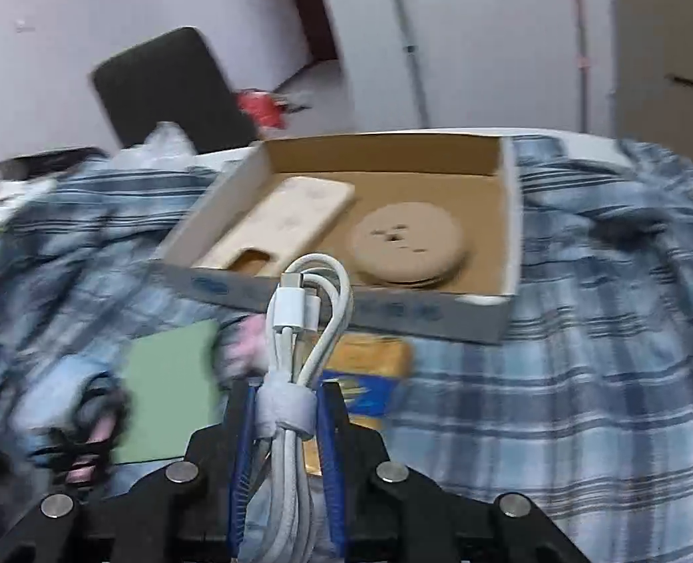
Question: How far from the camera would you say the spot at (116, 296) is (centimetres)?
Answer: roughly 32 centimetres

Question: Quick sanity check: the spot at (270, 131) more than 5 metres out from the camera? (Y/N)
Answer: N

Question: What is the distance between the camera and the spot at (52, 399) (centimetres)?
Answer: roughly 20 centimetres

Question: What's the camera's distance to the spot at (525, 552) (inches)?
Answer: roughly 2 inches

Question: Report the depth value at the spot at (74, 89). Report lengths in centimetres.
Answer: roughly 149 centimetres

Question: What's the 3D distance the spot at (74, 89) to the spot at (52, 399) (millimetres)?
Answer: roughly 1964 millimetres

